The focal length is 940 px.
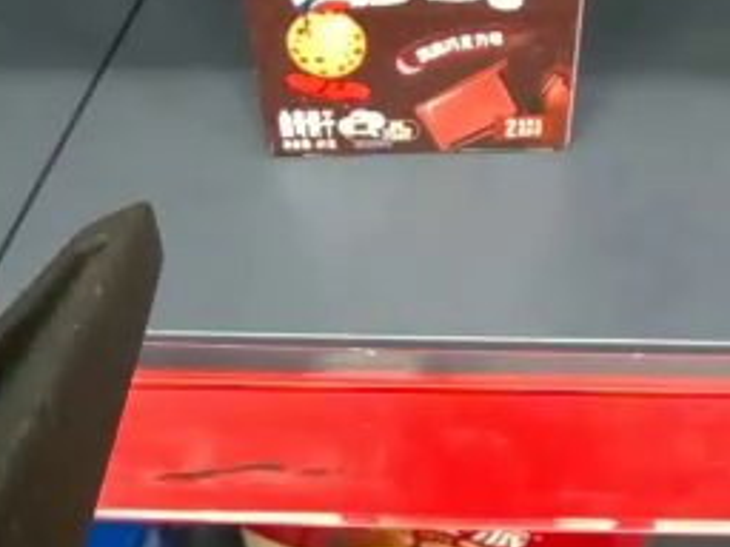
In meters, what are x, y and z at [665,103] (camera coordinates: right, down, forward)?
(0.098, -0.055, 0.293)

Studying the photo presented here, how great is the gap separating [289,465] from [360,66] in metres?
0.109

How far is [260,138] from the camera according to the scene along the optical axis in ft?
0.955

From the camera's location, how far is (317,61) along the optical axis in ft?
0.846

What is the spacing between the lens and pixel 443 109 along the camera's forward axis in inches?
10.56

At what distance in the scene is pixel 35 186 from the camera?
284mm

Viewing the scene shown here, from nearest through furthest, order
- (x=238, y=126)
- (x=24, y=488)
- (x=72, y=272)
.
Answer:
(x=24, y=488)
(x=72, y=272)
(x=238, y=126)

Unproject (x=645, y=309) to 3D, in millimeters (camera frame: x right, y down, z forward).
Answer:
(71, 9, 229)

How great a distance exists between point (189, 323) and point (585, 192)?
11.5 centimetres

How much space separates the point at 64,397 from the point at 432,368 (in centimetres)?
13.8

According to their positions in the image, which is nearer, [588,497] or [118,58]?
[588,497]

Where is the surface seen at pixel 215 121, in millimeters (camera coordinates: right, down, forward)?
(-46, -48, 300)

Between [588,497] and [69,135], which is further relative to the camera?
[69,135]

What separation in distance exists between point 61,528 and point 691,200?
0.208m

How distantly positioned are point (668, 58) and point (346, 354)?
6.59 inches

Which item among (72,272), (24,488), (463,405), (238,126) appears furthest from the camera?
(238,126)

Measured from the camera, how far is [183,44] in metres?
0.335

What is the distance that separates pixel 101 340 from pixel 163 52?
24.3 cm

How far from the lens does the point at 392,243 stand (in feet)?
0.829

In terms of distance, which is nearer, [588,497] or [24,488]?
[24,488]

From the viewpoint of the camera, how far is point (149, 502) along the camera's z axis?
0.243 metres

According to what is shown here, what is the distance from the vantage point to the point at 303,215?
0.264m

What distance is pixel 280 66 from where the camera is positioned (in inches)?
10.22
